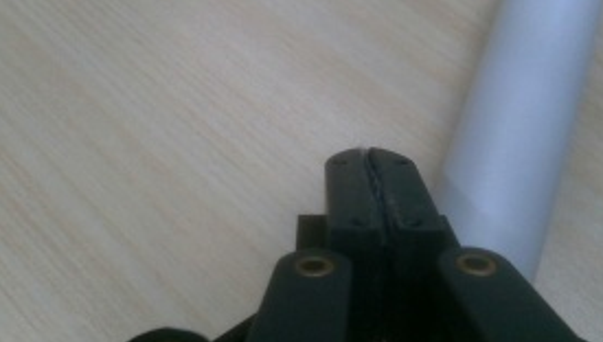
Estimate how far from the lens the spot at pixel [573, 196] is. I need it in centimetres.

11.9 centimetres

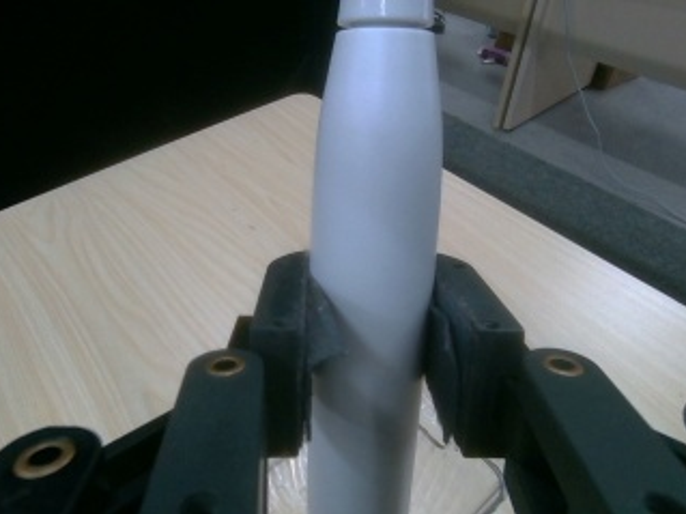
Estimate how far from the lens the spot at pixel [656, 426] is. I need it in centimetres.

30.8 centimetres

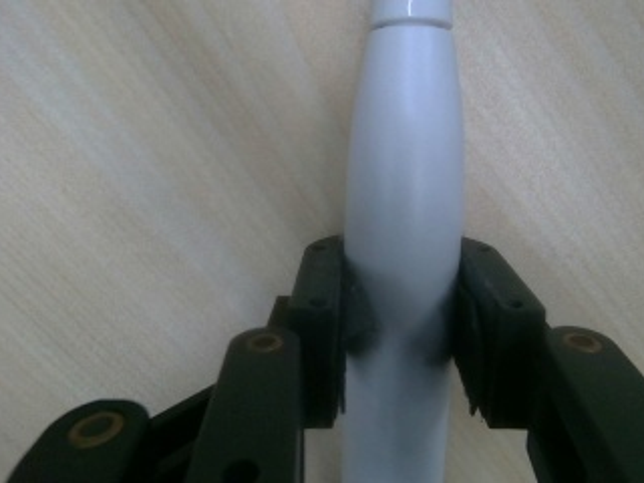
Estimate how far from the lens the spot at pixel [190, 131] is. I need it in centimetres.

10.6 centimetres

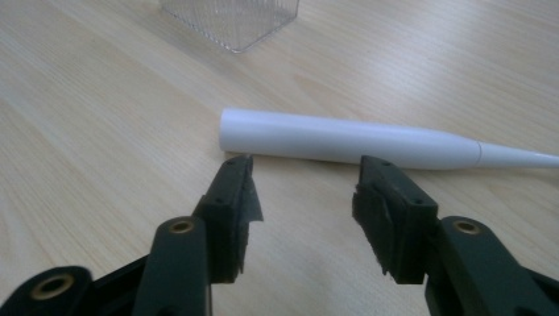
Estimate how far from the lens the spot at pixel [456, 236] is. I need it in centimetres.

6.3 centimetres

